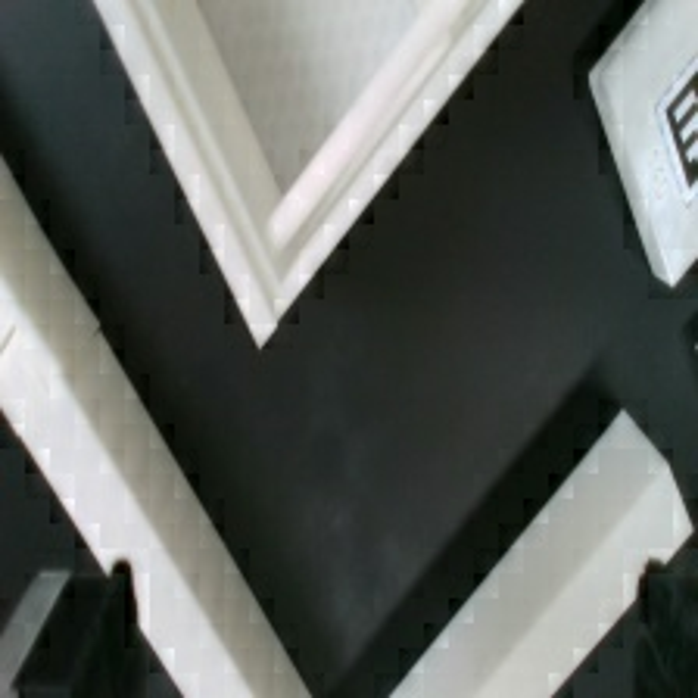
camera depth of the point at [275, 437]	20 cm
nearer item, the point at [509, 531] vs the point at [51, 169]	the point at [51, 169]
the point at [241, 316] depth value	19 cm
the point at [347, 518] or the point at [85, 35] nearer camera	the point at [85, 35]
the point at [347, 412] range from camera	20 cm
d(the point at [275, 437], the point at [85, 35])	11 cm
